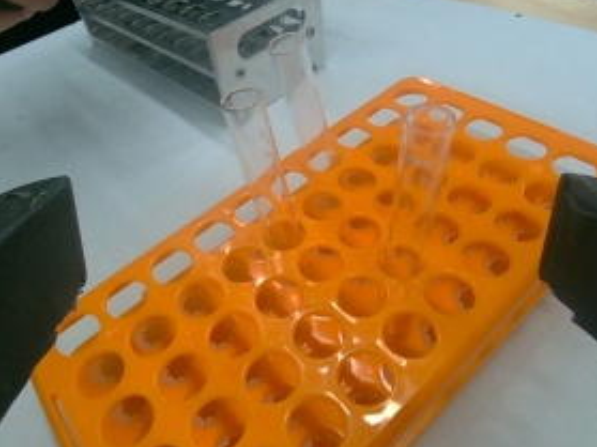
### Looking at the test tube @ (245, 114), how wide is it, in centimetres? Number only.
1.4

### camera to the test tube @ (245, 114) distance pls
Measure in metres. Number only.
0.155

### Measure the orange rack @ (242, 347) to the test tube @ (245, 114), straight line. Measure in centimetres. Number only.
8.5

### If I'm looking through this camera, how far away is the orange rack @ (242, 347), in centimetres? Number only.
17.1

